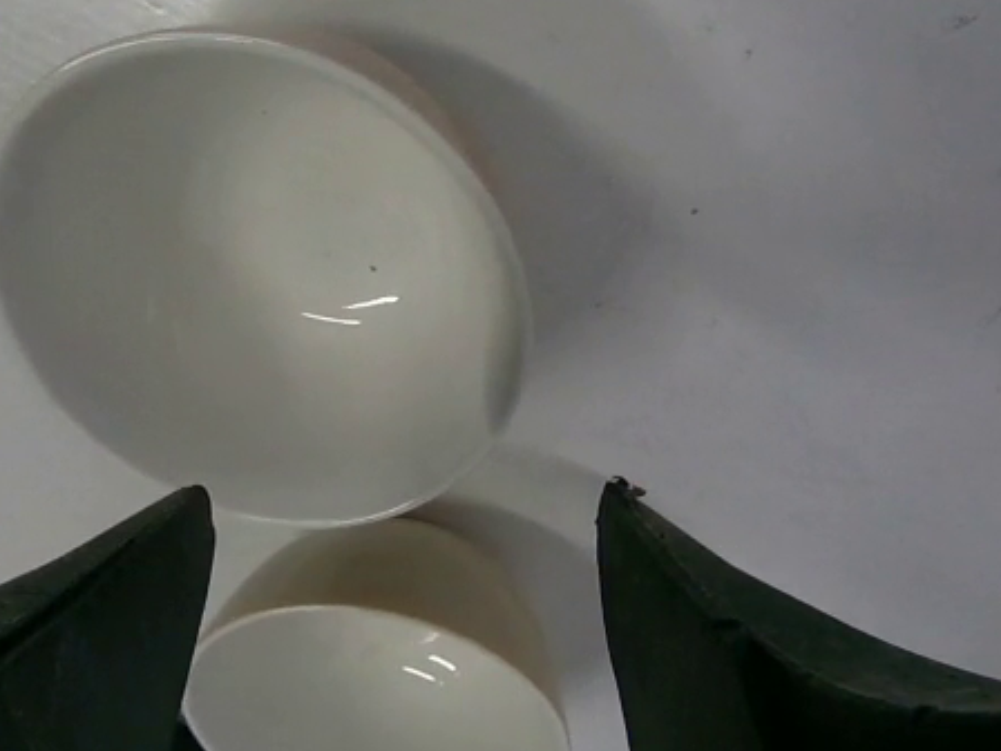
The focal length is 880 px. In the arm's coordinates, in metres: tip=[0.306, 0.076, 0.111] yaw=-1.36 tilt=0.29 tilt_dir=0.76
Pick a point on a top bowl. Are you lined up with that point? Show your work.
Top bowl: pixel (258, 269)
Where the gripper would land: (462, 290)
Offset right in the picture ≈ -0.059 m
Offset up in the picture ≈ -0.010 m, ignoring height (the point only appears above the landing spot because of the viewpoint)
Picture right, in the arm's axes = (cos(yaw), sin(yaw)) = (cos(-1.36), sin(-1.36)) = (0.209, -0.978)
Picture up, in the arm's axes = (-sin(yaw), cos(yaw)) = (0.978, 0.209)
Move = offset right × picture right + offset up × picture up = -0.059 × (0.209, -0.978) + (-0.010) × (0.978, 0.209) = (-0.022, 0.056) m
New position = tip + move = (0.306, 0.076) + (-0.022, 0.056) = (0.284, 0.132) m
Distance to move = √((-0.022)² + 0.056²) = 0.060 m
Lined up (within 0.02 m)? 0.060 ≥ 0.02, so no
